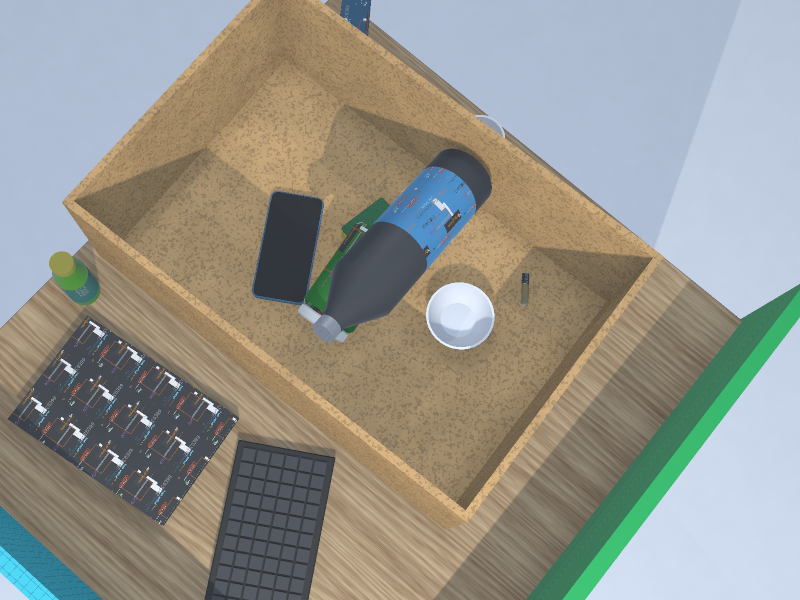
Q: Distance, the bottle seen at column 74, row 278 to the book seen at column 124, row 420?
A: 0.20 m.
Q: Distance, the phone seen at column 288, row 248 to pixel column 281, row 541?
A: 0.40 m.
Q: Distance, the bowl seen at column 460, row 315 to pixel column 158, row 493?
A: 0.47 m.
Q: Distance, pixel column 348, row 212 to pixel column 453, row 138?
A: 0.20 m.
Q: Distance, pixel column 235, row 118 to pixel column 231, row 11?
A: 1.15 m.
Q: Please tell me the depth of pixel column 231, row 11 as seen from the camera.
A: 2.56 m.
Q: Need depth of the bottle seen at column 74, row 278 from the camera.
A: 1.33 m.
